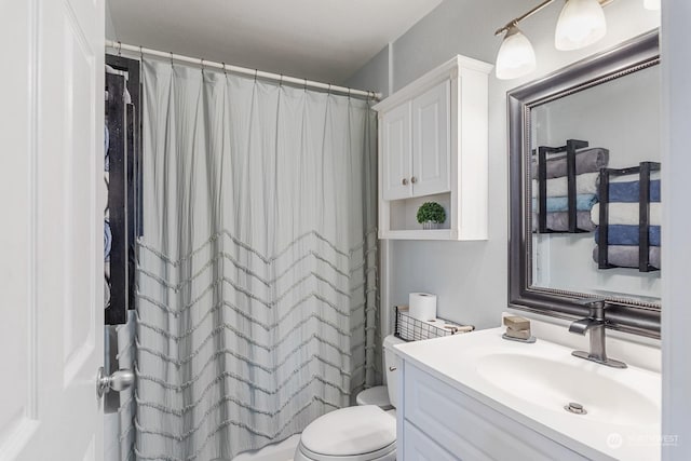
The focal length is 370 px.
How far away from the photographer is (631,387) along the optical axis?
943 millimetres

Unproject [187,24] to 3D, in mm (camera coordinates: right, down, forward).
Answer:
(-901, -1175, 2088)

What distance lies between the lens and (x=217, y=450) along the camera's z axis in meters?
1.89

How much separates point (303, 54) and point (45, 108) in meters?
2.17

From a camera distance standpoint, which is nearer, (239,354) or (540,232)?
(540,232)

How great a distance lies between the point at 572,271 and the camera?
125cm

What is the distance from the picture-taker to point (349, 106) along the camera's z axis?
2229 mm

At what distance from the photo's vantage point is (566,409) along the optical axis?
1.03 m

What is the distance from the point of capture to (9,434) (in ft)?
1.32

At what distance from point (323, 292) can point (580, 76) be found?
5.14 ft

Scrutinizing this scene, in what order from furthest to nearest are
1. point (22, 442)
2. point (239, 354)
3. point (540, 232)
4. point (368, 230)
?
point (368, 230) > point (239, 354) > point (540, 232) > point (22, 442)

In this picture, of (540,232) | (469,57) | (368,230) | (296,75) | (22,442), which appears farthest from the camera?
(296,75)

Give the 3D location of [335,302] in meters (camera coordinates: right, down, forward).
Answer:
(-0.06, 0.43, 2.17)

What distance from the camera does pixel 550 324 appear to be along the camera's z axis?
1.31 m

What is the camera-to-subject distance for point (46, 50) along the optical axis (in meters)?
0.52

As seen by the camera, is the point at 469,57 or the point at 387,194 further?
the point at 387,194

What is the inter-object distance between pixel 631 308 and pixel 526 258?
14.8 inches

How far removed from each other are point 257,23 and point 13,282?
2054 millimetres

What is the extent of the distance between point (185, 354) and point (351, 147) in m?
1.47

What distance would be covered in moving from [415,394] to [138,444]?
1.41 m

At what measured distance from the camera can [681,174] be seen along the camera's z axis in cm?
38

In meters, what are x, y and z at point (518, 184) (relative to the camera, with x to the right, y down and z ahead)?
(0.67, -0.18, 1.42)

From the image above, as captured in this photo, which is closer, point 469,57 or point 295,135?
point 469,57
